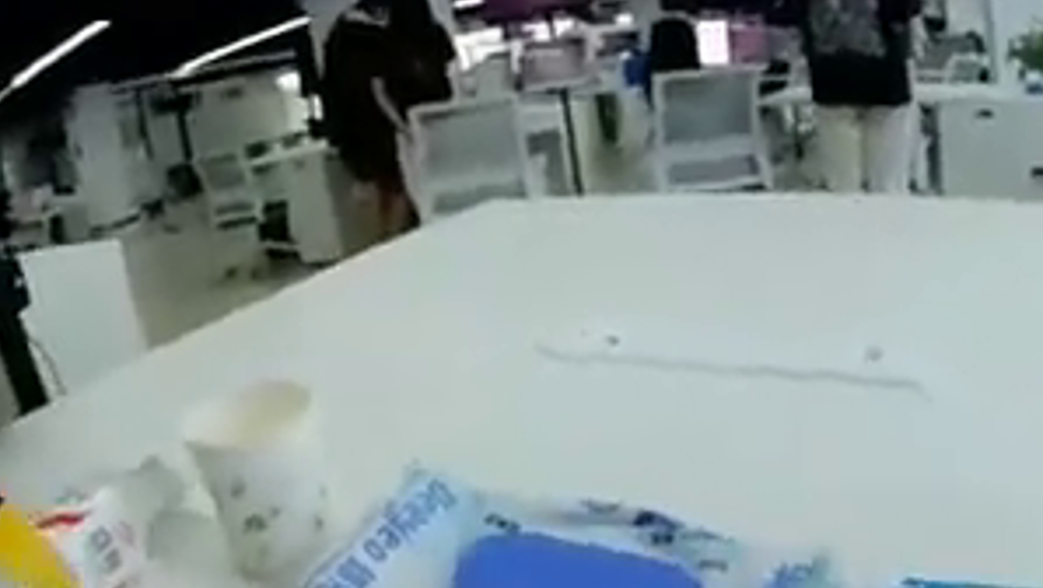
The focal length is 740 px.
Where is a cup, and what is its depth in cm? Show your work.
Location: (260, 460)
Opposite edges: (216, 502), (323, 459)
Size in pixels = sqrt((323 - 216)^2 + (502 - 459)^2) = 115 px
True size: about 5.6 cm
Distance from the camera = focal length * true size / size in pixels = 740 * 5.6 / 115 = 36.0 cm
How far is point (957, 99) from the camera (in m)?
2.231
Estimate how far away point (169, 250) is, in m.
5.130
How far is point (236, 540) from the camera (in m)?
0.356
